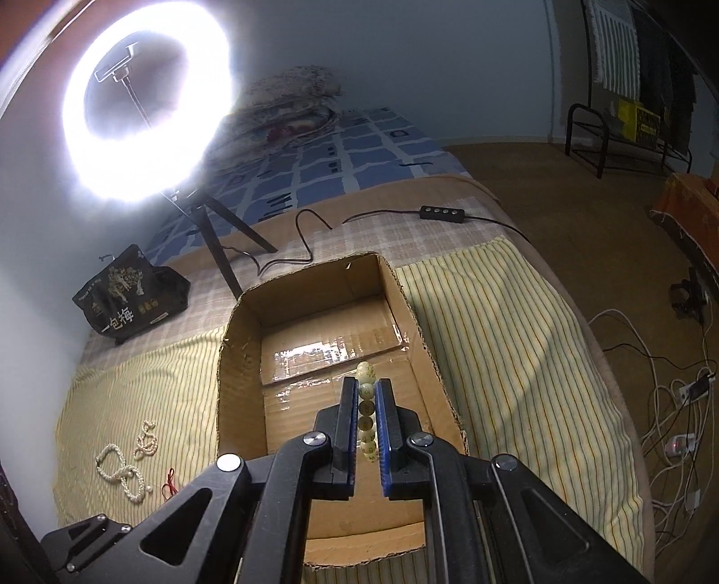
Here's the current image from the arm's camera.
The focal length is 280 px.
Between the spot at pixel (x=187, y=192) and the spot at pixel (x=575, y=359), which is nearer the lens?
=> spot at pixel (x=575, y=359)
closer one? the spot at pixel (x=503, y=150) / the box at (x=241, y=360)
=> box at (x=241, y=360)
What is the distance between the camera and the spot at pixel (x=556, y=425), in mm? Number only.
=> 189
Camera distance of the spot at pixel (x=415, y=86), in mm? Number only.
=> 1117
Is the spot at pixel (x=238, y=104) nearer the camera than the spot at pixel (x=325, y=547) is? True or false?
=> false
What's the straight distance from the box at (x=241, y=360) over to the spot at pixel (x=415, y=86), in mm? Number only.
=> 1598
